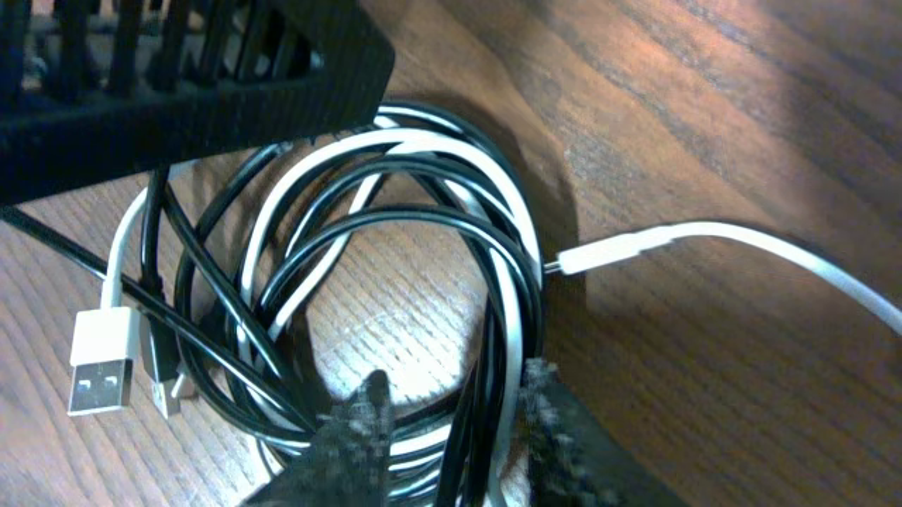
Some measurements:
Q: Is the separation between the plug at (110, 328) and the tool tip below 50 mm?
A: No
